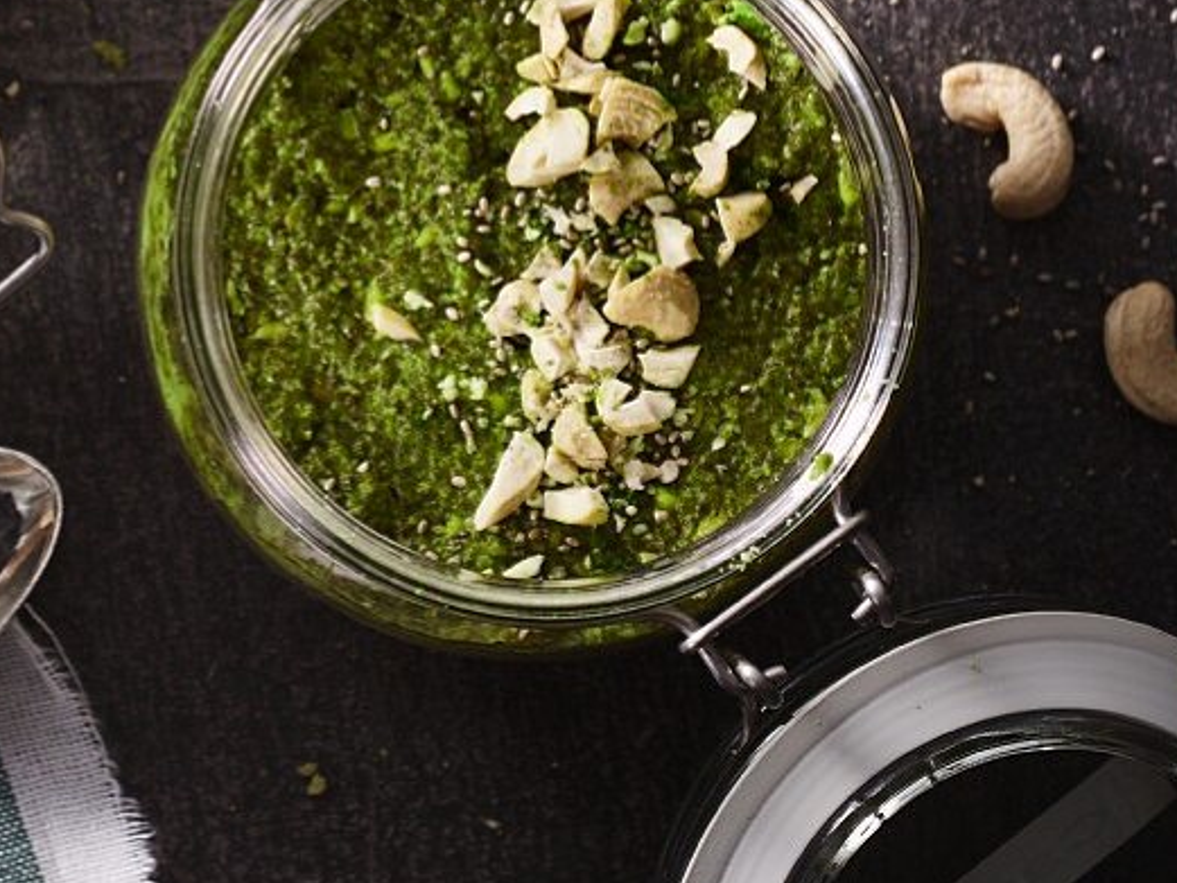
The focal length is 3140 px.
The distance of the glass jar near (x=208, y=172) from the green pesto-like puree near (x=468, y=242) is about 38 mm.
The scene depth at the green pesto-like puree near (x=468, y=242) is 442 mm.
